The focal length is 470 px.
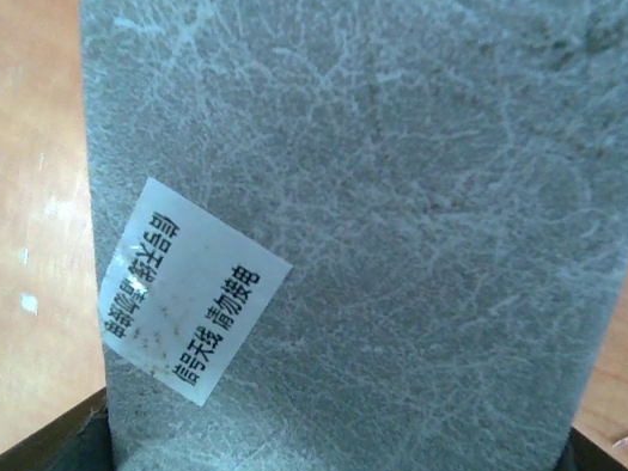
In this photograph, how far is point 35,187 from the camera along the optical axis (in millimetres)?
137

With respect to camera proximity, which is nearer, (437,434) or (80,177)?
(437,434)

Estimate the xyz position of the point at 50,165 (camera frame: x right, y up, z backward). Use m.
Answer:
(-0.076, 0.020, -0.133)

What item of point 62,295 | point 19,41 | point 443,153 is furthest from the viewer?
point 62,295

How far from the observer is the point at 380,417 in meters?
0.06

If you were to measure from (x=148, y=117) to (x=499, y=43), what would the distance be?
0.134 feet

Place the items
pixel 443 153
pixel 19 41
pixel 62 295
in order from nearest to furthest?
pixel 443 153 → pixel 19 41 → pixel 62 295

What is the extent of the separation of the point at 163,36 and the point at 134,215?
2.3 cm

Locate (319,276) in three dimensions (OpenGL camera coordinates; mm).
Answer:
(1, -5, -58)

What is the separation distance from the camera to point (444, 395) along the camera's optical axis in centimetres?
6.1

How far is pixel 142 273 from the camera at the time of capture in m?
0.06

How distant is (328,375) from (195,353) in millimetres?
19

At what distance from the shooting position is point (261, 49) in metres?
0.05

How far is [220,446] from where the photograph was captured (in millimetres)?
69

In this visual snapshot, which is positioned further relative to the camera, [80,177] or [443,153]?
[80,177]

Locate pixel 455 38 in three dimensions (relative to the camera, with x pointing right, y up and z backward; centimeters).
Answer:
(1.4, 2.0, -4.8)

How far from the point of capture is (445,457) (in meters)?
0.06

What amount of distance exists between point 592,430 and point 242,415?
0.14m

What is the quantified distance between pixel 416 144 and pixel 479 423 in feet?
0.12

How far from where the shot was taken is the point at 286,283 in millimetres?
59

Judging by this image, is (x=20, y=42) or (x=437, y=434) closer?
(x=437, y=434)

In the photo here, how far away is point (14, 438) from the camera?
0.19 metres
